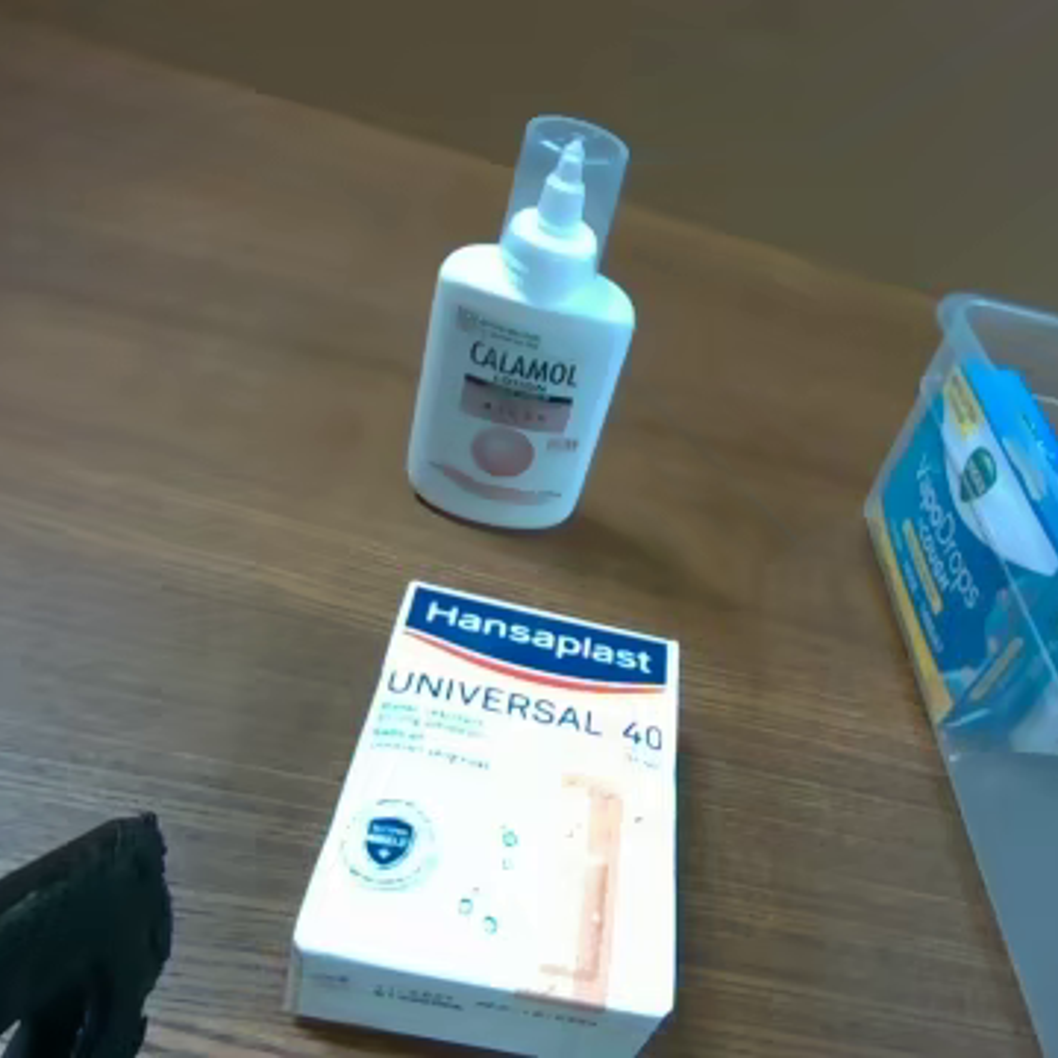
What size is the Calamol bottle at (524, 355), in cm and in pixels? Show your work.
Actual size ≈ 13.8 cm
Endpoints: (491, 525), (572, 118)
Size in the image = sqrt((572 - 491)^2 + (525 - 118)^2) = 415 px
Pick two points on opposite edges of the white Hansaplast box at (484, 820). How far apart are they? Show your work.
Actual size ≈ 7.9 cm
Endpoints: (342, 796), (675, 854)
Size in the image = sqrt((675 - 342)^2 + (854 - 796)^2) = 338 px
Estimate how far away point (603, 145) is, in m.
0.27
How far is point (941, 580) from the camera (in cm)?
34.4
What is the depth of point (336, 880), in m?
0.20
